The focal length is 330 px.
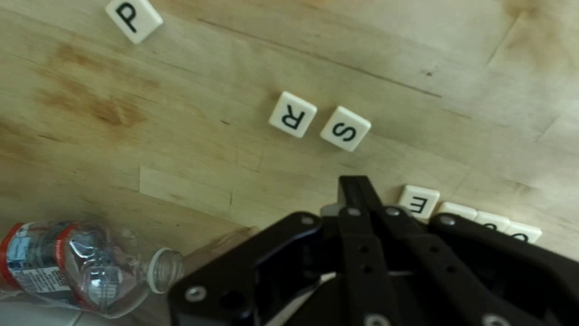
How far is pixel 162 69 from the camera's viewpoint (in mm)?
163

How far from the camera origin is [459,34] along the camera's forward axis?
0.135 m

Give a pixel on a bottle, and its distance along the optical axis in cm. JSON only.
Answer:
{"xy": [104, 271], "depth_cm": 20.8}

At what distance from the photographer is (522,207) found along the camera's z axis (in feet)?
0.588

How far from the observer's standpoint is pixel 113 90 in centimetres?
17.5

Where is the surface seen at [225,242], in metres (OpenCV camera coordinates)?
(-0.046, 0.054, 0.229)

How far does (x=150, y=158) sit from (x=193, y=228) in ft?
0.193

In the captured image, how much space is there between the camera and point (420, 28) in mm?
136

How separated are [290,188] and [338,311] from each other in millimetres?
116

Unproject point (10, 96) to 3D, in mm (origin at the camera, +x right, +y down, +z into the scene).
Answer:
(-158, -38, 186)

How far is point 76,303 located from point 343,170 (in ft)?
0.626

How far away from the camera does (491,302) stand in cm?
7.4

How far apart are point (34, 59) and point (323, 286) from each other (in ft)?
0.603

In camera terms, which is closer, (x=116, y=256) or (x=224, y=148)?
(x=224, y=148)

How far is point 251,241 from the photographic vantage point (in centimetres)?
10.8

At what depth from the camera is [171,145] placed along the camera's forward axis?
19.0cm

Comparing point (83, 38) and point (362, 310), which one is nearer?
point (362, 310)

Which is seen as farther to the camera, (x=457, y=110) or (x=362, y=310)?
(x=457, y=110)
